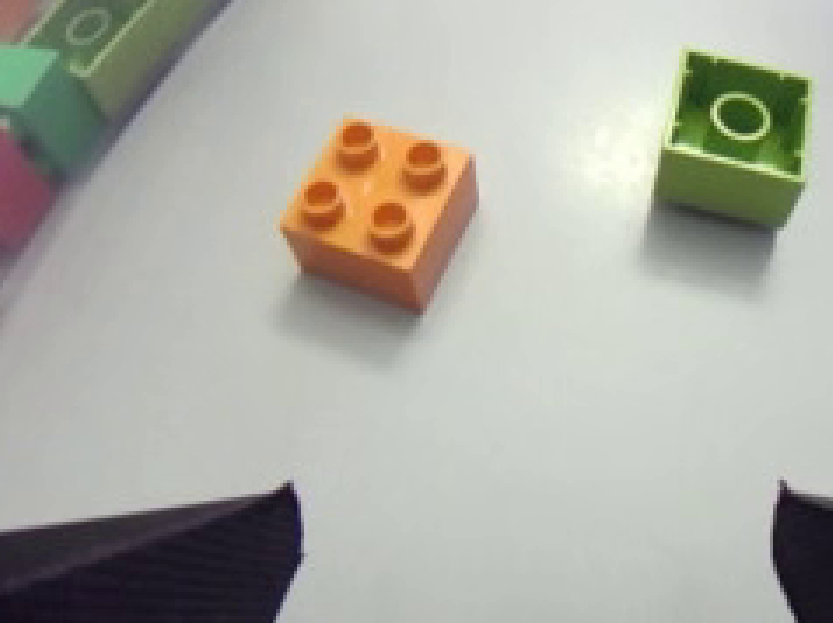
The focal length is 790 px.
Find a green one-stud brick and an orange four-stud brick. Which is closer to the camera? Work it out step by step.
Green one-stud brick: at (736, 134), depth ≈ 18.0 cm
Orange four-stud brick: at (379, 204), depth ≈ 15.8 cm
Comparison: 15.8 < 18.0
Closer: orange four-stud brick
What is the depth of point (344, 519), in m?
0.152
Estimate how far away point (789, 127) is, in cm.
17.9
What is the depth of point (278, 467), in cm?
15.7
